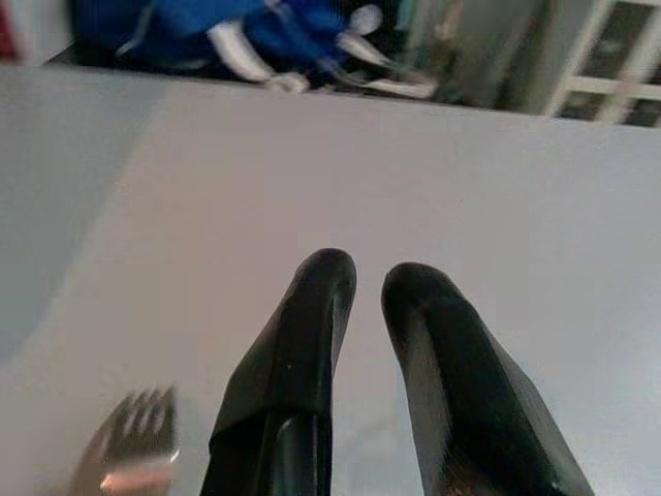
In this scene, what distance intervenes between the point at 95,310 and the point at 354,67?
592mm

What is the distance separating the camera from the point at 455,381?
0.063m

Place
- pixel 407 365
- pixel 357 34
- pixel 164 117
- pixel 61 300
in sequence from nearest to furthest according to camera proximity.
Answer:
pixel 407 365 < pixel 61 300 < pixel 164 117 < pixel 357 34

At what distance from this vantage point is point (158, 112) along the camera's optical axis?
0.456 metres

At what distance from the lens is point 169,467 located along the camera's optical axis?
184 millimetres

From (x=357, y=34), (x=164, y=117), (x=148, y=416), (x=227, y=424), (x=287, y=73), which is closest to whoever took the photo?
(x=227, y=424)

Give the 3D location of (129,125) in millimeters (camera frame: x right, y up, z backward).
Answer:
(-209, 124, -425)

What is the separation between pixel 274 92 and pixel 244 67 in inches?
3.41

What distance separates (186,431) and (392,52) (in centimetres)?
83.8

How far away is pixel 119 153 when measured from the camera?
381 millimetres

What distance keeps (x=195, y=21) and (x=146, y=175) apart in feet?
1.040

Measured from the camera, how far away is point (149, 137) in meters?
0.410

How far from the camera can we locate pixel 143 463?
184mm

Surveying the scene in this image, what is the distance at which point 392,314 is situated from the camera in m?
0.095

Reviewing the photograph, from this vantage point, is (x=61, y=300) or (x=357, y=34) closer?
(x=61, y=300)

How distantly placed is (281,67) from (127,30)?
0.712ft

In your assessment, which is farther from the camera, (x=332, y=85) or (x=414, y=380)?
(x=332, y=85)

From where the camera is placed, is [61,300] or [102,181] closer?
[61,300]

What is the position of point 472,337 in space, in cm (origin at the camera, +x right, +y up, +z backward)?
(2.3, -1.5, -7.0)

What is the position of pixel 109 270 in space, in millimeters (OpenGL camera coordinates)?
(-146, -15, -272)

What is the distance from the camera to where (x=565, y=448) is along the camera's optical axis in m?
0.061

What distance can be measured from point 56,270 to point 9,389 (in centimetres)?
8.5

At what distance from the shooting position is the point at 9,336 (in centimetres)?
22.6
